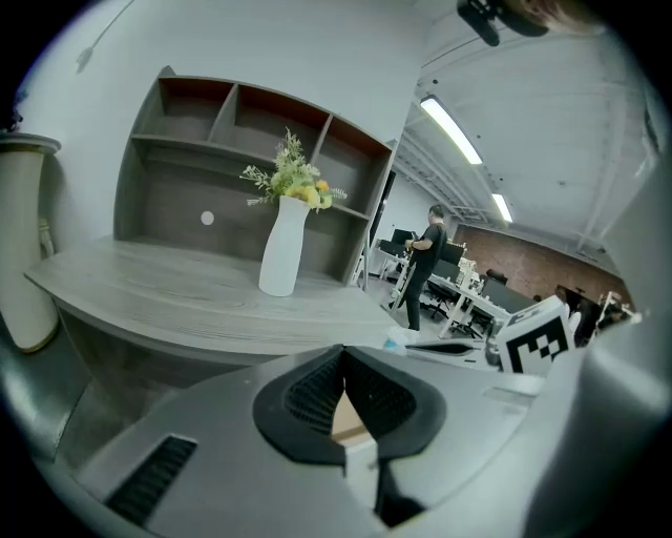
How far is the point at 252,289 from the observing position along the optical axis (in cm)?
36.8

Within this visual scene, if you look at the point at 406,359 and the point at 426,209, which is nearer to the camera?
the point at 406,359

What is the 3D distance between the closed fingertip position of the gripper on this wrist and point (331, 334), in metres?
0.22

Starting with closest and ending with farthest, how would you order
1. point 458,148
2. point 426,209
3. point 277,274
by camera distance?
point 277,274
point 458,148
point 426,209

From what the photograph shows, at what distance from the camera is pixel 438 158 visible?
7.572 feet

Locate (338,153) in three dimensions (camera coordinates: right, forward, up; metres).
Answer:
(0.003, 0.542, 0.447)

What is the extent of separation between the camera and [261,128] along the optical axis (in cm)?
41.4

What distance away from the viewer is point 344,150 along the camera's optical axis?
21.43 inches

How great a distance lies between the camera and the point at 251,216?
521 millimetres

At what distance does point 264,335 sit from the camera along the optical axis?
0.796 feet

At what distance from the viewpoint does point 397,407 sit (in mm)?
54

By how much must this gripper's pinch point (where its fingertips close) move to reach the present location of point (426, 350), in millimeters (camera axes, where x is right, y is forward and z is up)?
(107, 66, -53)

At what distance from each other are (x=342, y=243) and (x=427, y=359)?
0.57 metres

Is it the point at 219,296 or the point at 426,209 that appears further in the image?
the point at 426,209

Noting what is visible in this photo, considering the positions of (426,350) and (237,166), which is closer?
(426,350)

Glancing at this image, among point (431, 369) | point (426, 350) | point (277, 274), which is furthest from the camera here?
point (277, 274)

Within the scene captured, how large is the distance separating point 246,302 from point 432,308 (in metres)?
3.31

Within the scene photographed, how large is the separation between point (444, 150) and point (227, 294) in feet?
11.14

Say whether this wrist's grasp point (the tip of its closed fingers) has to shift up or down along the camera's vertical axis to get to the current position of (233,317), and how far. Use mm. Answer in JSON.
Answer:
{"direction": "down", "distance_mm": 38}

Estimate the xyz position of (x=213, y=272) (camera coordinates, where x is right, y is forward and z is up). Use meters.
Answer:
(-0.338, 0.367, -0.013)

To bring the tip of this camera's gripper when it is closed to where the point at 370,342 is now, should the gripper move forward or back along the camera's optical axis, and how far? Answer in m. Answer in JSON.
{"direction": "forward", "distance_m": 0.209}

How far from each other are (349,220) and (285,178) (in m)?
0.38

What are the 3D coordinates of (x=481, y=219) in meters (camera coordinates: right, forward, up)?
(4.239, 3.631, 1.448)

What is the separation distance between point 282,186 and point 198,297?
0.29 metres

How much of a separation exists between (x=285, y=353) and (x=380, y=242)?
11.670 ft

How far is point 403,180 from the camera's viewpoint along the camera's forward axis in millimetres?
3459

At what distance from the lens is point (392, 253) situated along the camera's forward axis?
319.6cm
